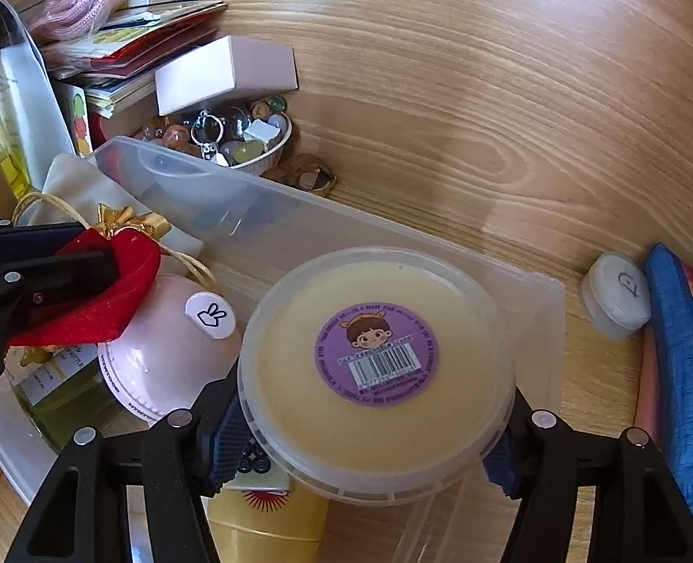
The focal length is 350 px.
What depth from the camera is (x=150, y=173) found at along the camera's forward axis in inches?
7.19

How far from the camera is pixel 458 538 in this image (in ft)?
0.404

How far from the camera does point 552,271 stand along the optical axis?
236mm

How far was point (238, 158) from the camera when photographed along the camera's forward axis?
0.634ft

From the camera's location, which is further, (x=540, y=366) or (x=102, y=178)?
(x=102, y=178)

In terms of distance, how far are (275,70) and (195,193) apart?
3.78 inches

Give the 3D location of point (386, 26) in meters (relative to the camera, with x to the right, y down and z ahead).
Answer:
(0.024, -0.160, 0.172)

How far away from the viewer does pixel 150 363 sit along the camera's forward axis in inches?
4.10

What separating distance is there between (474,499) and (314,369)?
12.6 centimetres

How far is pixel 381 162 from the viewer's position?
246 millimetres

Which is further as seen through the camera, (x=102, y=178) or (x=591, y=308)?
(x=591, y=308)

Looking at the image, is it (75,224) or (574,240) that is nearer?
(75,224)

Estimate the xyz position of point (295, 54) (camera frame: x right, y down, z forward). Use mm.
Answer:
(-38, -160, 205)

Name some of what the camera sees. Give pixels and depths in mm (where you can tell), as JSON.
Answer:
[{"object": "key ring", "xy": [220, 128]}, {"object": "round tub", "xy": [380, 369], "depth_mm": 75}, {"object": "green-liquid bottle", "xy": [61, 397]}, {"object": "white box", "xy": [226, 73], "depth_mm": 158}]

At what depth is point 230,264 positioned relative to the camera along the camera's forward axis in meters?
0.208

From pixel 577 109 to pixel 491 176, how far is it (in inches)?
3.16

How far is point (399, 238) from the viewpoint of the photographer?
5.38 inches

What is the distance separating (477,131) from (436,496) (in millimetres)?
217
